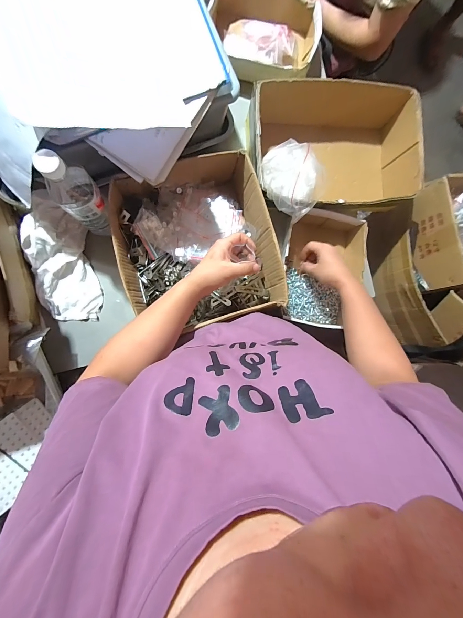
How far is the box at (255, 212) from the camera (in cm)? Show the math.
Edge pixels: (179, 160), (220, 321)
Actual span ≈ 32.3 cm
Apparent span = √((220 − 179)² + (321 − 160)²) = 166 px
Focal length ≈ 260 px
Depth = focal length × actual span ÷ apparent span = 260 × 32.3 ÷ 166 = 50.6 cm
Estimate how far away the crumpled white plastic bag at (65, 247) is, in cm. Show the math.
Edge pixels: (41, 190), (75, 320)
Actual span ≈ 27.3 cm
Apparent span = √((75 − 41)² + (320 − 190)²) = 134 px
Depth = focal length × actual span ÷ apparent span = 260 × 27.3 ÷ 134 = 53.0 cm
